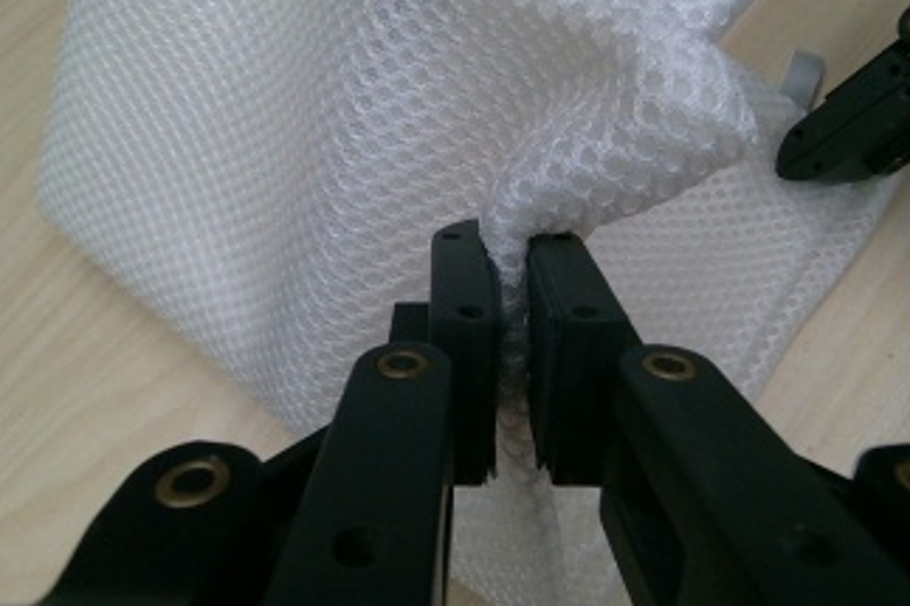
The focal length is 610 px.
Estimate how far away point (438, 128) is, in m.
0.114
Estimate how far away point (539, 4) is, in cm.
9.6
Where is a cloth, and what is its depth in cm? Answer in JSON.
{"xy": [336, 91], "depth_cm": 12.4}
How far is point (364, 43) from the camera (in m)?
0.116
